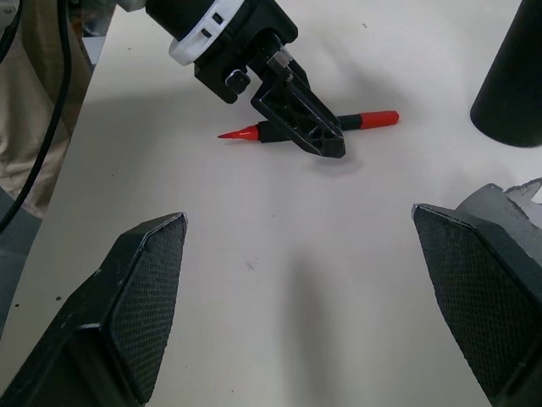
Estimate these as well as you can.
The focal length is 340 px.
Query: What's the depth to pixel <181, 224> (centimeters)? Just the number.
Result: 9.9
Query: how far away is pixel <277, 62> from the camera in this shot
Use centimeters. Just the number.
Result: 18.4
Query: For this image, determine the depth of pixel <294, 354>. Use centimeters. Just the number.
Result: 15.3
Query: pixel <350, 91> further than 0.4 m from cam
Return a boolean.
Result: false
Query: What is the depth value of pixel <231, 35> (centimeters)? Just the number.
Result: 17.9
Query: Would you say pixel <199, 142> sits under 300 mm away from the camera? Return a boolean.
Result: true
